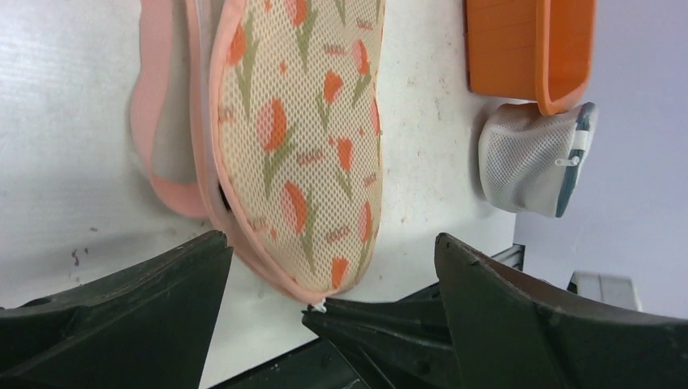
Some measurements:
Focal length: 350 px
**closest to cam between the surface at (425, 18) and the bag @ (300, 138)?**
The closer one is the bag @ (300, 138).

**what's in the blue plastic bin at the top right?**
the bin is orange, not blue

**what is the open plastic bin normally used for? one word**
storage

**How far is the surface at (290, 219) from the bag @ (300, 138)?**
Somewhere around 4.8 centimetres.

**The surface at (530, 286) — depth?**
Its depth is about 8.7 centimetres.

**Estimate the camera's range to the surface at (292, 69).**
About 20.1 centimetres.

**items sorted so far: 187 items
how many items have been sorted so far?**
187 items have been sorted so far.

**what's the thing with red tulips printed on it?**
a mesh bag

